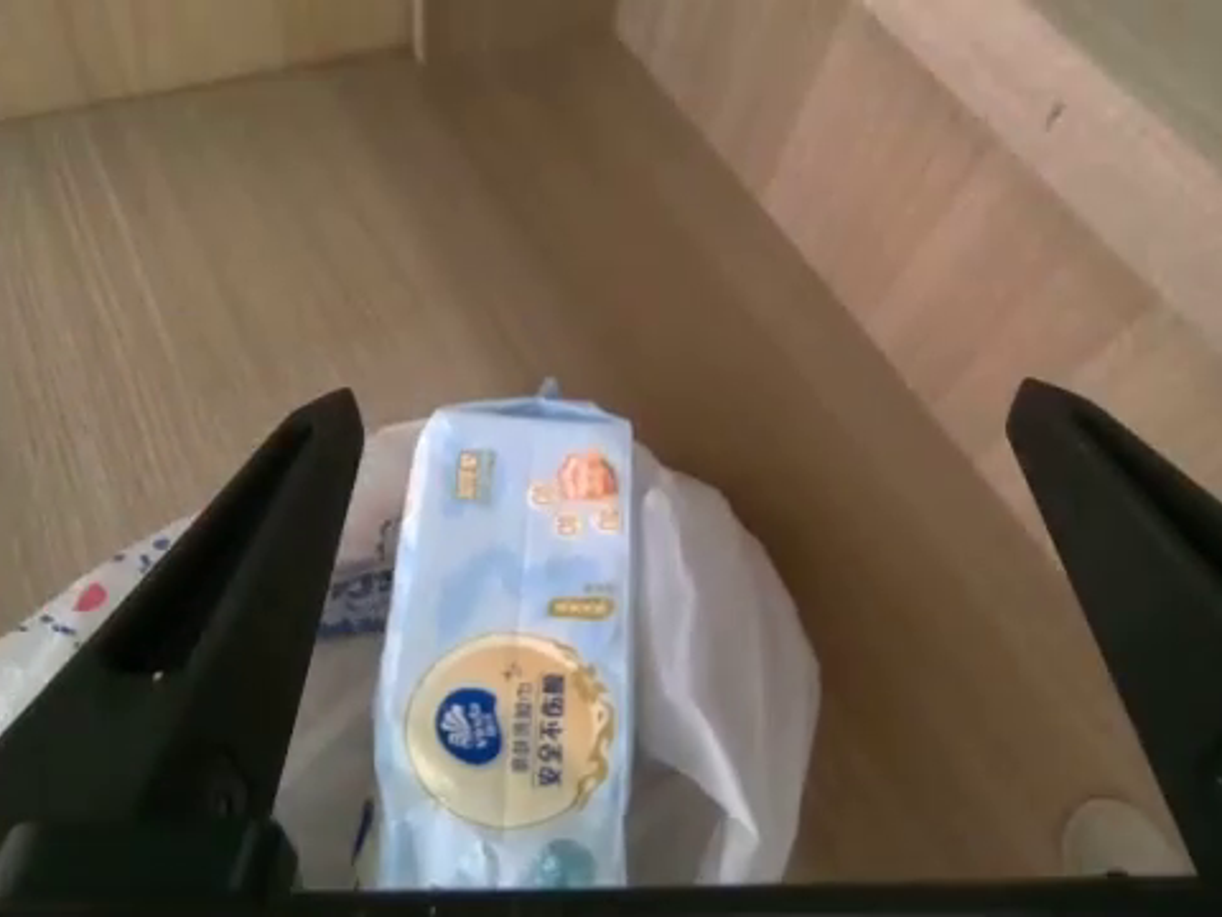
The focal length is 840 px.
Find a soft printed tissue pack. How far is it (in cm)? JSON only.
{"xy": [502, 691], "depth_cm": 23.2}
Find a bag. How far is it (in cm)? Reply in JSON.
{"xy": [724, 650], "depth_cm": 25.0}
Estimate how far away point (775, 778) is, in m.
0.236
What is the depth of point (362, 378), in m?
0.396
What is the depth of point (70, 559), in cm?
32.9
